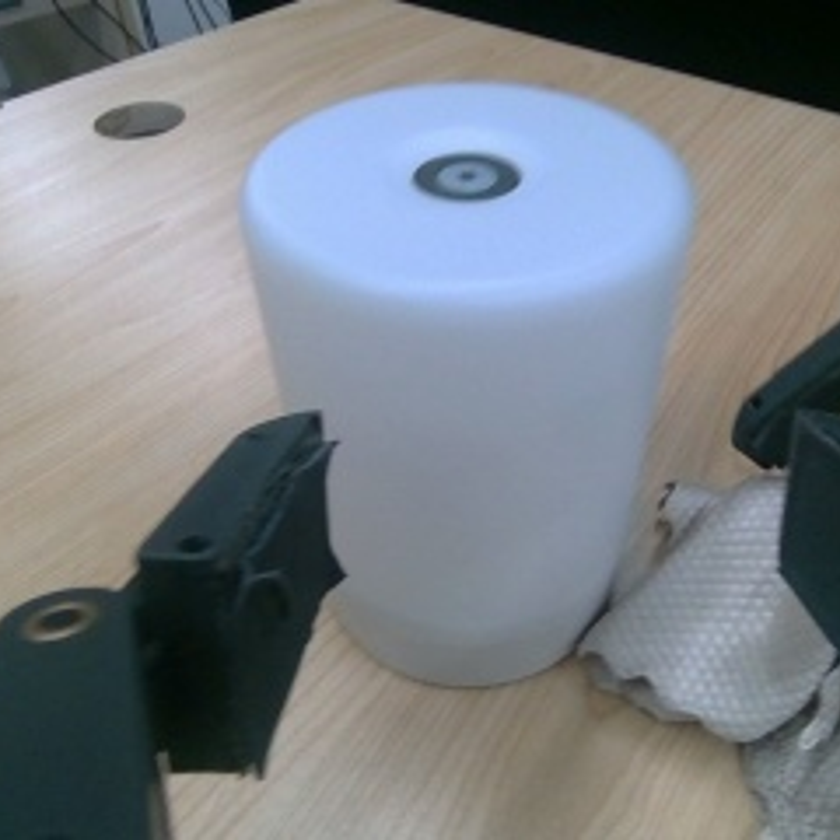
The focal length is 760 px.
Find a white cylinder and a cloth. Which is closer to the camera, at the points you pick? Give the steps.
White cylinder: at (467, 211), depth ~ 13.1 cm
Cloth: at (708, 649), depth ~ 17.8 cm
Comparison: 13.1 < 17.8
Closer: white cylinder
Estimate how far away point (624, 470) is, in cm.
16.2
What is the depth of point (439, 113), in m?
0.156
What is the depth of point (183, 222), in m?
0.351
